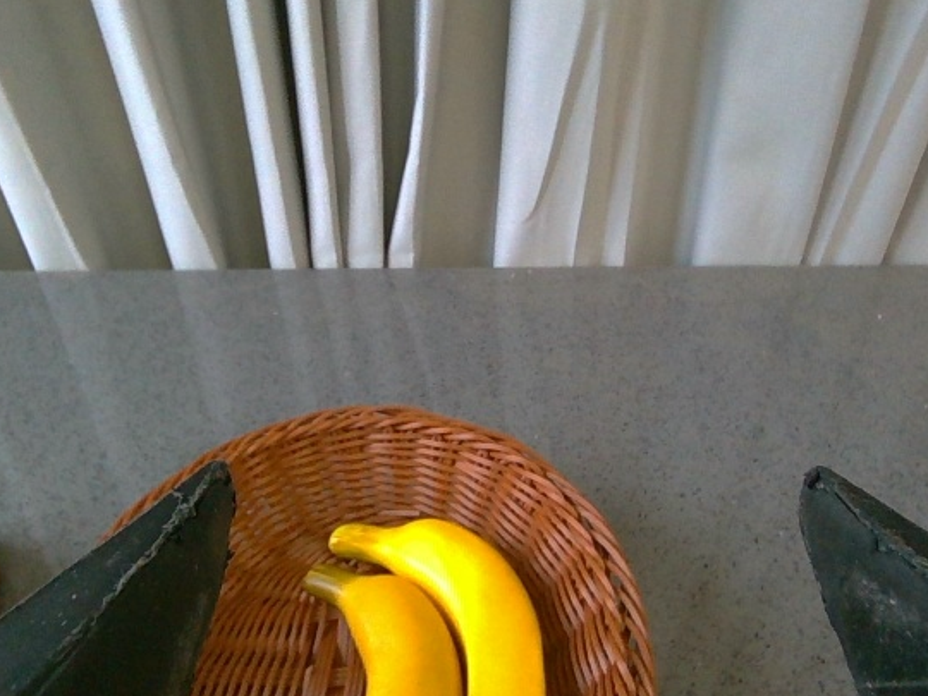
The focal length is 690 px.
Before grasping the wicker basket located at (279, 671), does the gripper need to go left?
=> Yes
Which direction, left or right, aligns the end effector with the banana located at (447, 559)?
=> Left, I think.
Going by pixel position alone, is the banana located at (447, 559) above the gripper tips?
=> No.
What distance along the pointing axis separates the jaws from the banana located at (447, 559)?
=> Roughly 143 mm.
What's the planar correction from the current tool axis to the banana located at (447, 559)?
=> Go 15 mm left and 177 mm down.
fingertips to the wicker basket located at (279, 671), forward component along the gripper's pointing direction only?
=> Estimated 115 mm.
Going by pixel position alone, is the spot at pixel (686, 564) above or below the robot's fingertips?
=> The spot at pixel (686, 564) appears below the robot's fingertips in the camera image.
